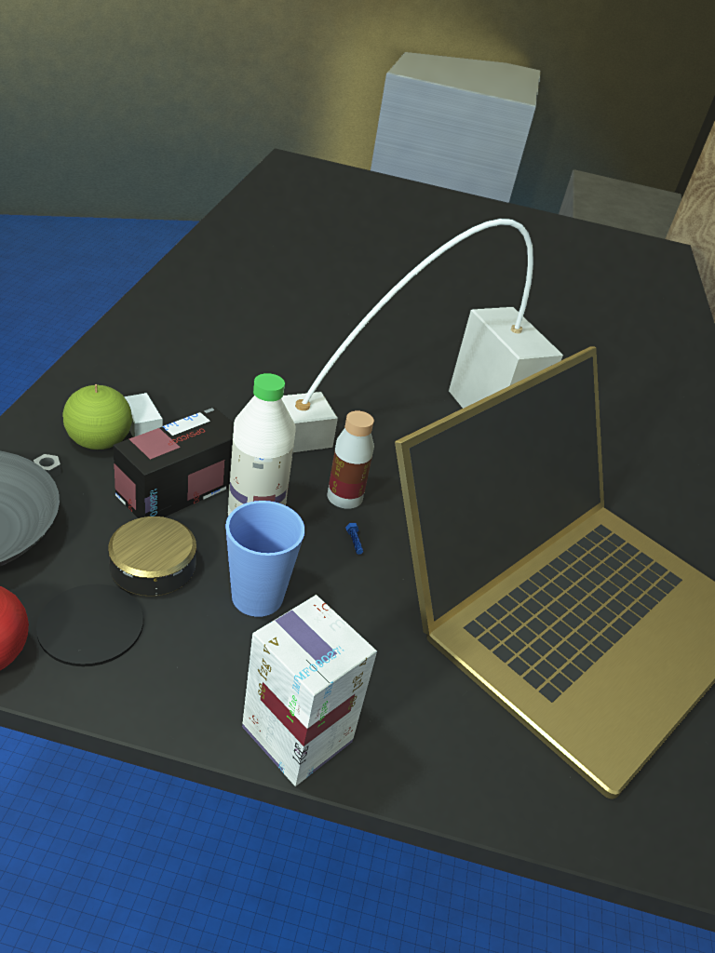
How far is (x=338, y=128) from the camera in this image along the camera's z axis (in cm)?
339.2

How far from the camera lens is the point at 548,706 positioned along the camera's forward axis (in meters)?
0.742

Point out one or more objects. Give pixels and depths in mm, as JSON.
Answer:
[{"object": "box", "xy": [305, 687], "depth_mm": 579}, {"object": "bottle", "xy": [262, 446], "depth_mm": 798}]

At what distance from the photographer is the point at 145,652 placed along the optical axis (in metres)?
0.733

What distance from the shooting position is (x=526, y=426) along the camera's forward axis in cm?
84.4

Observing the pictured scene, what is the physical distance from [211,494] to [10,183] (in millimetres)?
2825

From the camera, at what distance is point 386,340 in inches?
49.01

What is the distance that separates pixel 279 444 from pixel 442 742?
324 millimetres

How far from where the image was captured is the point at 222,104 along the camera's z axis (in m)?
3.198

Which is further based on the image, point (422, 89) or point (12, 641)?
point (422, 89)

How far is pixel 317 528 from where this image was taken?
0.896 m

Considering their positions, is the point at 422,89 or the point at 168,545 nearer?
the point at 168,545

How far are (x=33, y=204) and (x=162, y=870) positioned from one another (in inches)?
108.59

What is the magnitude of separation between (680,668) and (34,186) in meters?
3.195

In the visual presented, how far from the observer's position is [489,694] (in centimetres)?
75.5

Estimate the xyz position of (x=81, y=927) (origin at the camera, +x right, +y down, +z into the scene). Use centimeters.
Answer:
(-45.2, 73.8, 130.4)

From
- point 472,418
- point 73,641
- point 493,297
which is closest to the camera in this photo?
point 73,641

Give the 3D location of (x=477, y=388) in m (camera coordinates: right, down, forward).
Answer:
(0.163, -0.120, 1.085)
